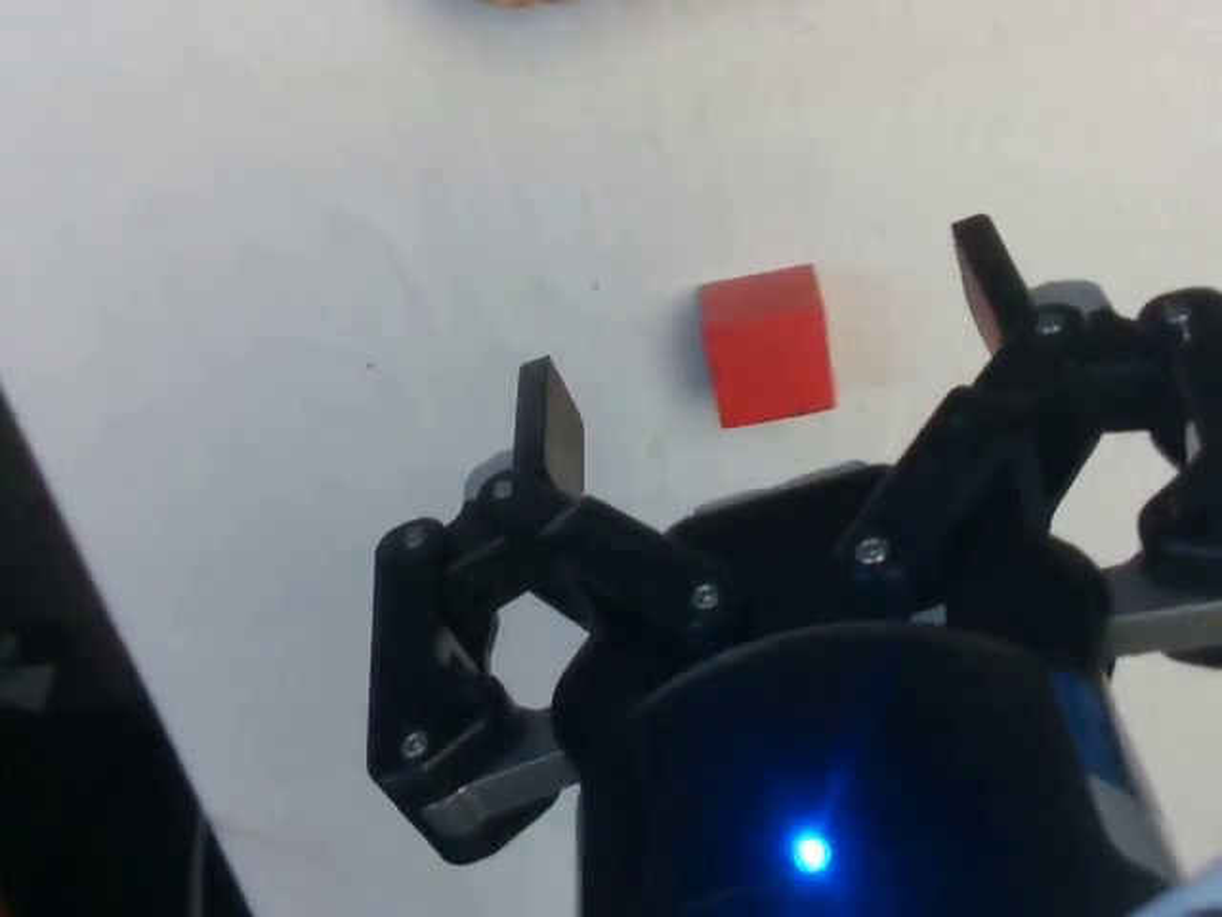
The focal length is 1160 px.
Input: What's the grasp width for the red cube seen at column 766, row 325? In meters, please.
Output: 0.048 meters
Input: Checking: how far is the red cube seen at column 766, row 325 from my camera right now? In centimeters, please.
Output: 46.7 centimeters
